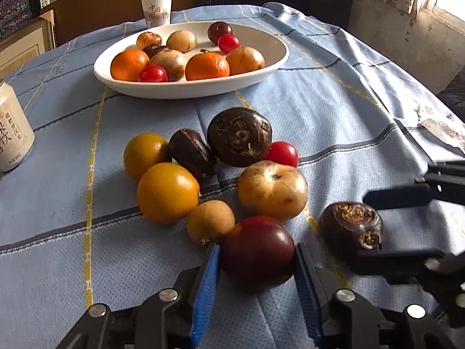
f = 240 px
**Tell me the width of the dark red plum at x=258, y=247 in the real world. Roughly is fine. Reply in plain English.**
Side to side, the width of the dark red plum at x=258, y=247 is about 4 centimetres.

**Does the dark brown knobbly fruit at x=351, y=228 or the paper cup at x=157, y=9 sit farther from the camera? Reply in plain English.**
Measured from the camera, the farther of the dark brown knobbly fruit at x=351, y=228 and the paper cup at x=157, y=9 is the paper cup.

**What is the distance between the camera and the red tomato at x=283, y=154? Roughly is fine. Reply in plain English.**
The red tomato at x=283, y=154 is at a depth of 17 centimetres.

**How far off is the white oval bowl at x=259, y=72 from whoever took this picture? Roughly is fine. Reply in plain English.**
The white oval bowl at x=259, y=72 appears at a camera distance of 21 centimetres.

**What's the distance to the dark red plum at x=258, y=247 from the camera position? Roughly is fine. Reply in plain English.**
From where the picture was taken, the dark red plum at x=258, y=247 is about 11 centimetres away.

